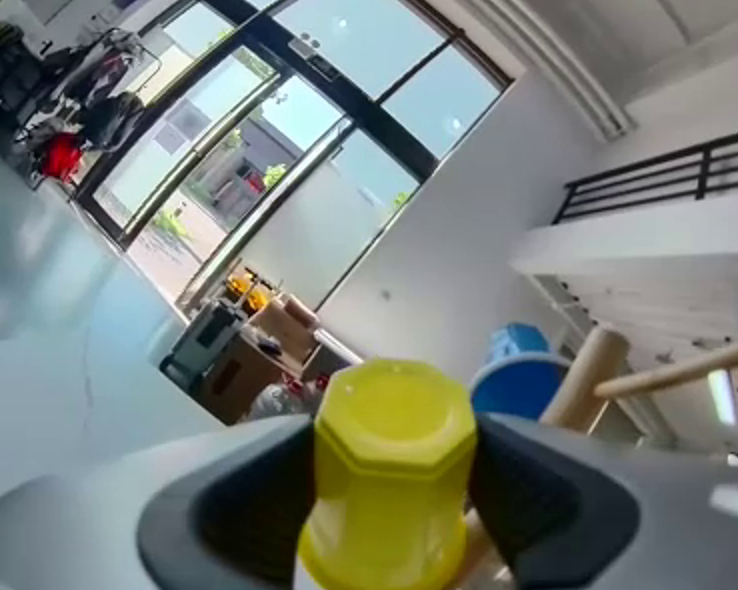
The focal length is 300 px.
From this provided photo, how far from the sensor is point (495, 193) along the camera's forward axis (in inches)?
115.19

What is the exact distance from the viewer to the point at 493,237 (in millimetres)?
2941

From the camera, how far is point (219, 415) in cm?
173.8

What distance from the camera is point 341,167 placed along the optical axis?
2.872m

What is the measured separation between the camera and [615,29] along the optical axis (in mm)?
2358

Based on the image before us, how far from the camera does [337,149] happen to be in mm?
2829

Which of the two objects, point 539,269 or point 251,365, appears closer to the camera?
point 251,365

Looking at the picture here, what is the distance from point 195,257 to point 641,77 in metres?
5.927

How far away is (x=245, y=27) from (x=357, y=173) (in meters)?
2.096

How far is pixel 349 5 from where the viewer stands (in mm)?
2679

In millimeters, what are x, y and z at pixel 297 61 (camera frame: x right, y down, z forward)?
(-788, -2414, 2570)

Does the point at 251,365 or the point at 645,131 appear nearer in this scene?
the point at 251,365

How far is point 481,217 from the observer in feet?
9.549

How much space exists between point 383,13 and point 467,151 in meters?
2.122

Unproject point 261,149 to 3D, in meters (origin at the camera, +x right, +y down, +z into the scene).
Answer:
(-1.080, -1.417, 2.679)

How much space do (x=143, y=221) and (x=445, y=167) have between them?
300.8cm

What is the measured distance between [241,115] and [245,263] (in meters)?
1.480

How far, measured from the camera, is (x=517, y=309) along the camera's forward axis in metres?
3.038

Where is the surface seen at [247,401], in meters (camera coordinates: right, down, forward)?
(-0.754, 0.663, 1.777)

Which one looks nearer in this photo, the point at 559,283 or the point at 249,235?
the point at 249,235

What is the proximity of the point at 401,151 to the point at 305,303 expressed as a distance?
1837mm
